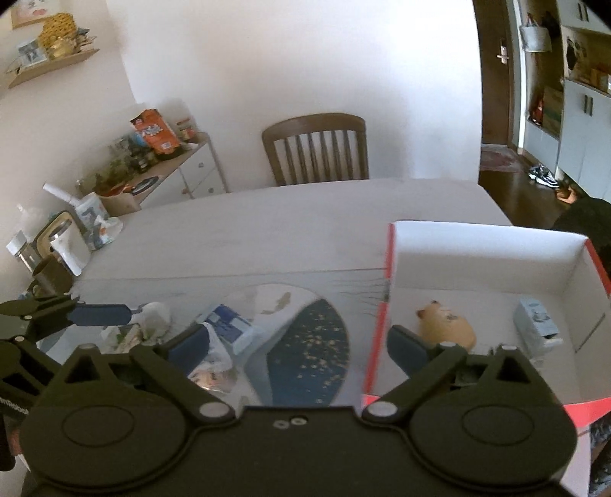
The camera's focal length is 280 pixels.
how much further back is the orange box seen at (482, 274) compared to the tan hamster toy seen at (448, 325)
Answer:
5.1cm.
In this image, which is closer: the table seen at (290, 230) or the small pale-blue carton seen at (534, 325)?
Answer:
That's the small pale-blue carton.
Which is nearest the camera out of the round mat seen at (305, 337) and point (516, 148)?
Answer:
The round mat seen at (305, 337), it seems.
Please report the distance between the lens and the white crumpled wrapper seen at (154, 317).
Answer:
Its depth is about 38.0cm.
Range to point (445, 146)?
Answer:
Maybe 110.6cm.
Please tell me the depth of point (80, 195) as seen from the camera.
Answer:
That's 80.3cm.
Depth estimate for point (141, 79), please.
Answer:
About 105.1cm from the camera.
